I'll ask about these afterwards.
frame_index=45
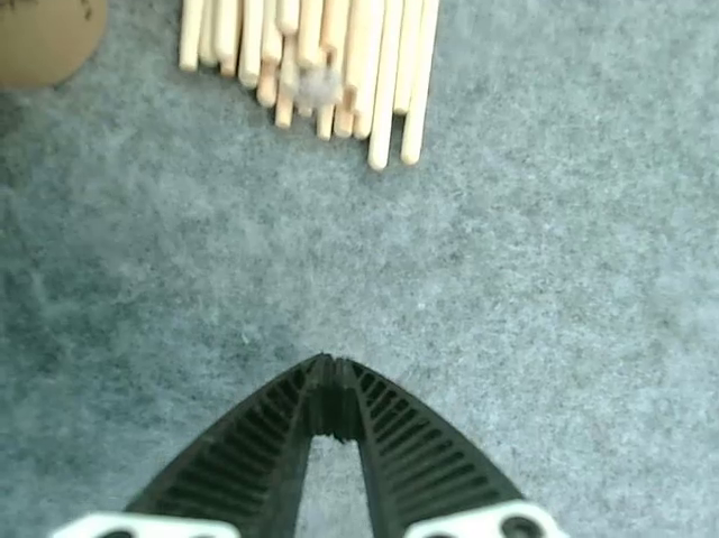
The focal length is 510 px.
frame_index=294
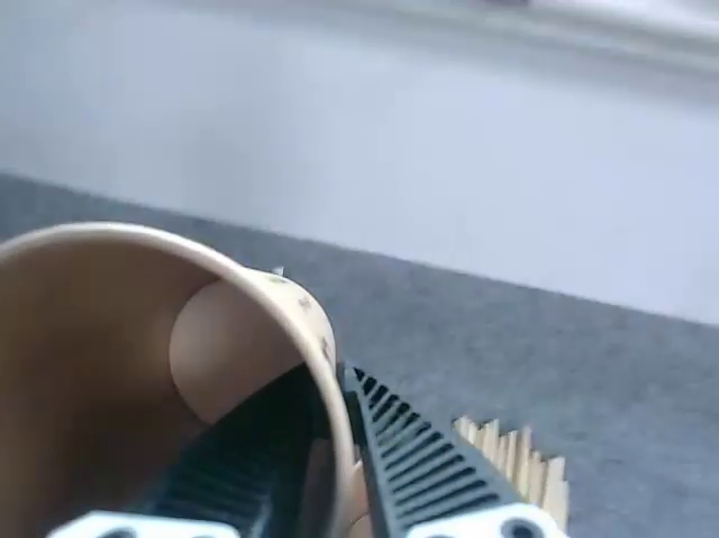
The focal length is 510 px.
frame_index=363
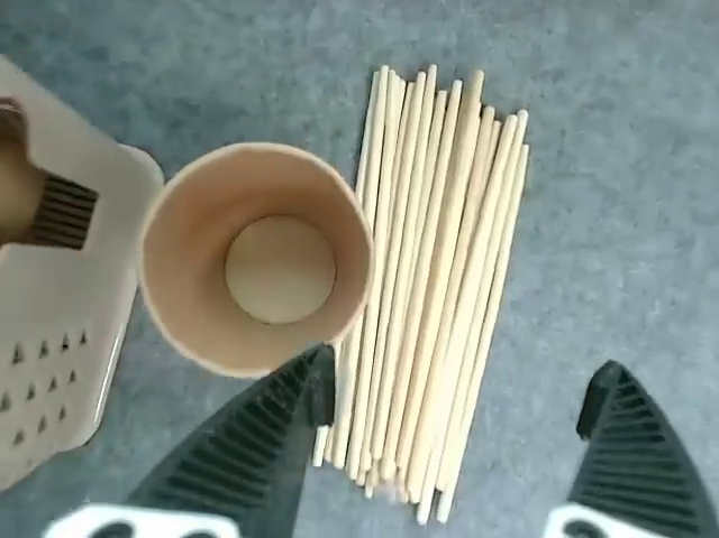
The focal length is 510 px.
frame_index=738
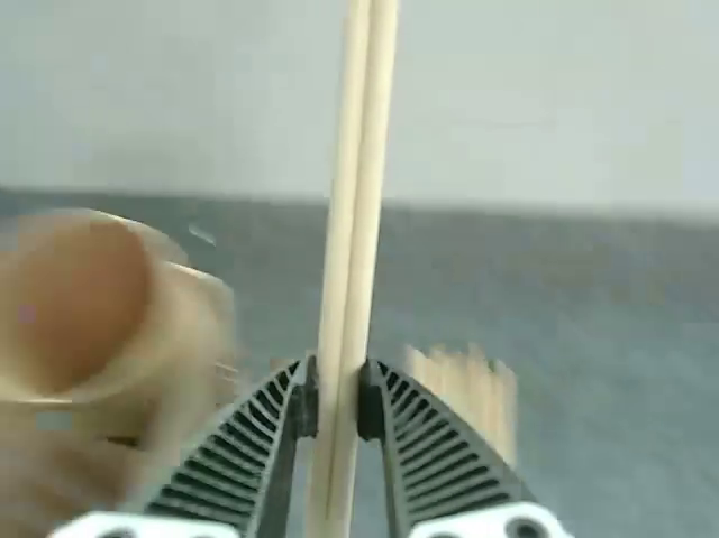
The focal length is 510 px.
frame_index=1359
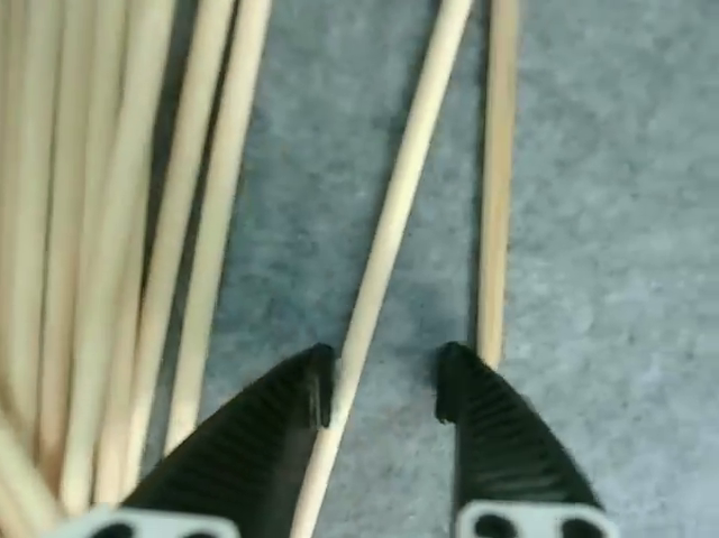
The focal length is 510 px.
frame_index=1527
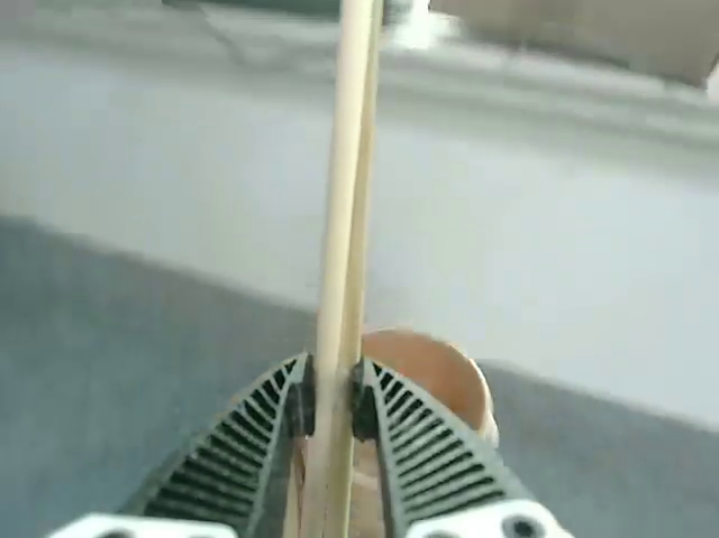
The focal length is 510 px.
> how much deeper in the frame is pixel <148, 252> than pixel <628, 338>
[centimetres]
17.6 cm
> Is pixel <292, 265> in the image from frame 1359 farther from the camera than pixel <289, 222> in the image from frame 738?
no
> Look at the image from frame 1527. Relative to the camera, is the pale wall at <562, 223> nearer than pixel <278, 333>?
yes
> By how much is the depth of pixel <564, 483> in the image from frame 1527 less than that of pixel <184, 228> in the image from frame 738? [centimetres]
6.9 cm
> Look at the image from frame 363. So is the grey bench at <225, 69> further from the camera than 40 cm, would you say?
no
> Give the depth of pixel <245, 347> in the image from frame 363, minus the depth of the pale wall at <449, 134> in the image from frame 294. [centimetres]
-18.8 cm
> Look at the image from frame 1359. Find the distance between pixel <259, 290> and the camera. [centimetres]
15.0 cm
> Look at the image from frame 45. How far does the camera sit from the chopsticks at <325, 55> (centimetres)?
13.9 cm
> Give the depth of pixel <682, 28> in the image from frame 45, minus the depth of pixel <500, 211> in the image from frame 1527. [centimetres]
-22.6 cm
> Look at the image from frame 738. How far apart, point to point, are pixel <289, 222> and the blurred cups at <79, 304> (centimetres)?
25.7 cm
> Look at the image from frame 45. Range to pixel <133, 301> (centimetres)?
13.4 cm
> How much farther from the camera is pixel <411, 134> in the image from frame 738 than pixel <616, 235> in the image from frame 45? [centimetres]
24.9 cm
